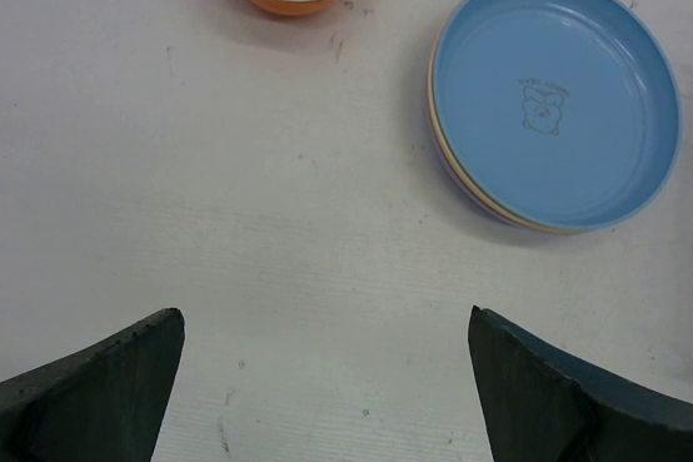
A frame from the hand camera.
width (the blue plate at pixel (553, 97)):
19.8 centimetres
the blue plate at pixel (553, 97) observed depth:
37.6 centimetres
